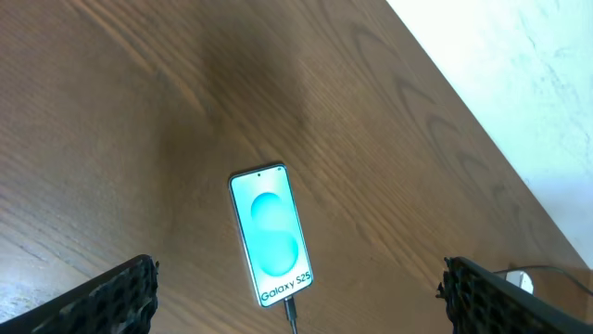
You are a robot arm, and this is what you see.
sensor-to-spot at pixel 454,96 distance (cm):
57
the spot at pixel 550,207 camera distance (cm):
73
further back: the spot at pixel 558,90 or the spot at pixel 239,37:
spot at pixel 558,90
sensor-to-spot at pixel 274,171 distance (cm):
34
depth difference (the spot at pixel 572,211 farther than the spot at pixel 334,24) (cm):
28
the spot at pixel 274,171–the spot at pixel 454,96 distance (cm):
42
